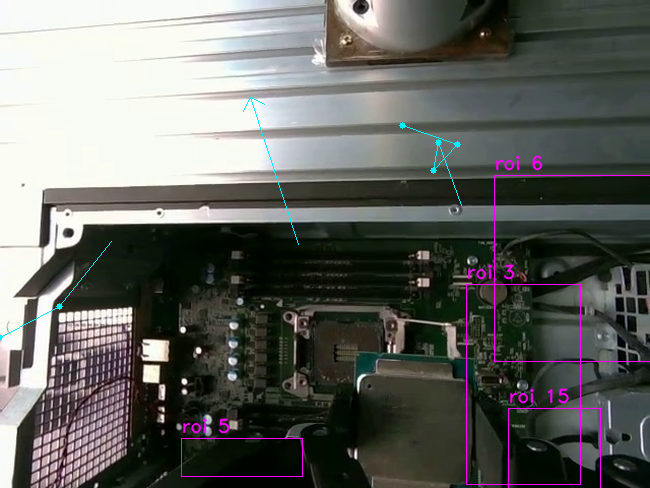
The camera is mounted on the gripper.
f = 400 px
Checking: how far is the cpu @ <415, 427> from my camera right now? 137 mm
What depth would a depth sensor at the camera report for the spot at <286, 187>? 186 mm
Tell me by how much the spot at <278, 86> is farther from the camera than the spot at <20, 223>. 163 mm
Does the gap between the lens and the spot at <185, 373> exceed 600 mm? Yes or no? no
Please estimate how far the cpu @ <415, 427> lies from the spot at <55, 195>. 200 mm
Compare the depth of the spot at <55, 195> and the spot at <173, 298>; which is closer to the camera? the spot at <55, 195>
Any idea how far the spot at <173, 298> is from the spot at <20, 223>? 151 mm
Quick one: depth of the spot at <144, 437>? 316 mm
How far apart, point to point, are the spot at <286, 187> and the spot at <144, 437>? 253 mm
